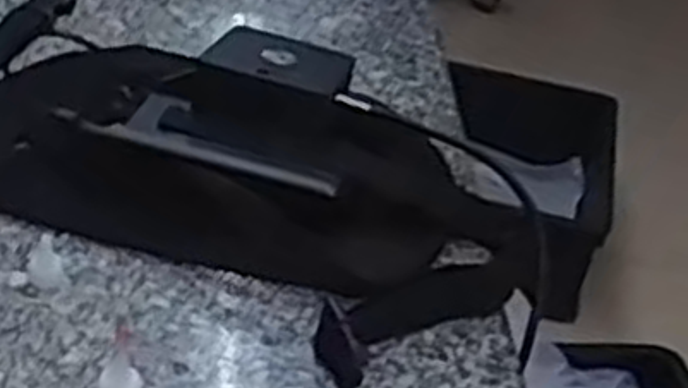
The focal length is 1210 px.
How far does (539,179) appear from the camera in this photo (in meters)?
1.762

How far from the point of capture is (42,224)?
0.618m

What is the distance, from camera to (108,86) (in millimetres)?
679

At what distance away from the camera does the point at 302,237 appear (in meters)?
0.600

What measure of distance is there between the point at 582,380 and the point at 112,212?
741 mm

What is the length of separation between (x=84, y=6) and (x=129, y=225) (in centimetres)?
24.7

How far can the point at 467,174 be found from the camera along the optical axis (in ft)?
5.696

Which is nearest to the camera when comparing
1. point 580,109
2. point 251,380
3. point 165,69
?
point 251,380

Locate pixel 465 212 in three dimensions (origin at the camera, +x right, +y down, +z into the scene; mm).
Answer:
(63, 9, 639)

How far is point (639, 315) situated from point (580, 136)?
0.266 m

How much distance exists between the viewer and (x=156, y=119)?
65.5 centimetres

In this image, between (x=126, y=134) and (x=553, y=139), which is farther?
(x=553, y=139)

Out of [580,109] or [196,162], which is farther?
[580,109]

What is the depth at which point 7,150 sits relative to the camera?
646 millimetres

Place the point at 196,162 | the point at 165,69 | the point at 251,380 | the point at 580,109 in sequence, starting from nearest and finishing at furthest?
1. the point at 251,380
2. the point at 196,162
3. the point at 165,69
4. the point at 580,109

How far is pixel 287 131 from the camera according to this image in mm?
659

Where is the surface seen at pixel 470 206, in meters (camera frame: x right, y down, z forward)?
(0.066, 0.007, 0.641)

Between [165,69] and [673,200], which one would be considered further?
[673,200]

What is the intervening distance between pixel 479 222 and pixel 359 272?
0.264 feet

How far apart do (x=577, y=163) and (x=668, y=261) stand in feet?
0.681

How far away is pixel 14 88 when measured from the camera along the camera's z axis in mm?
681

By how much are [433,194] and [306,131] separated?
78 mm

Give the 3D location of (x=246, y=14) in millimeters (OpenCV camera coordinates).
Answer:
(-66, -120, 809)
